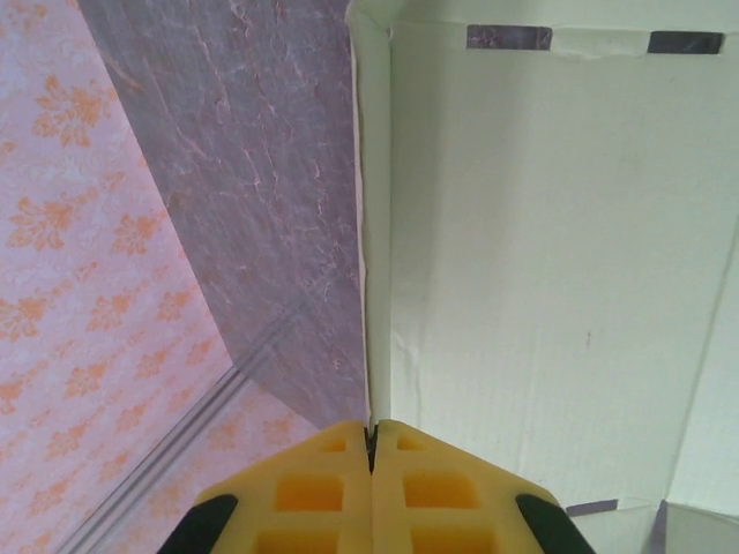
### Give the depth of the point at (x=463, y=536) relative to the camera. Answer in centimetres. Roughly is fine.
6 centimetres.

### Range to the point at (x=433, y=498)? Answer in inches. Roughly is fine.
3 inches.

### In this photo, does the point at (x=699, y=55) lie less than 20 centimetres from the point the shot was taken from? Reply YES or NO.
YES.

